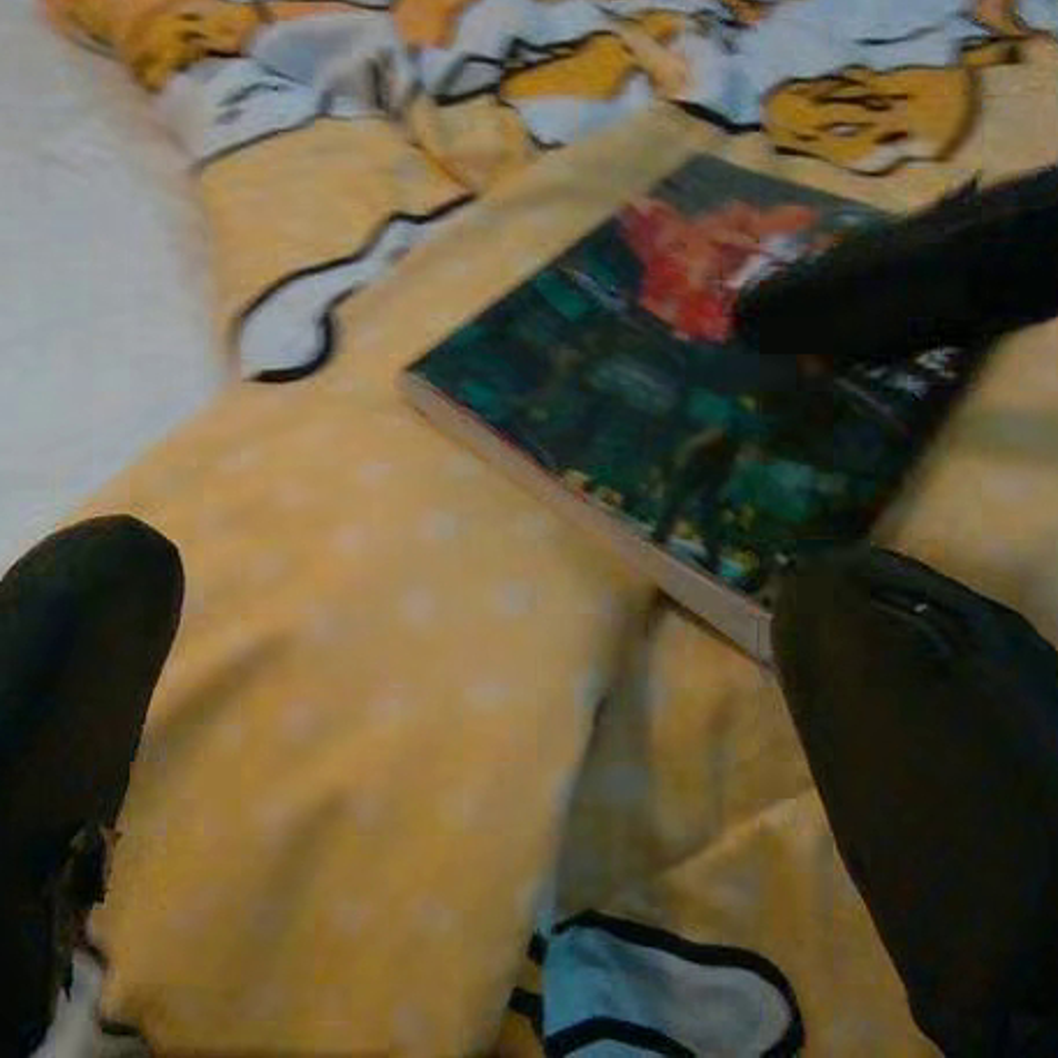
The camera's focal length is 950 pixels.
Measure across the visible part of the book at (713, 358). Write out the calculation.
Real span ≈ 13.8 cm
Endpoints: (566, 251), (895, 491)
Span in pixels = √((895 - 566)² + (491 - 251)²) = 407 px
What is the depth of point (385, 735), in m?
0.248
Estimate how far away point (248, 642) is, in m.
0.272
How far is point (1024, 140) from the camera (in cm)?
41.5
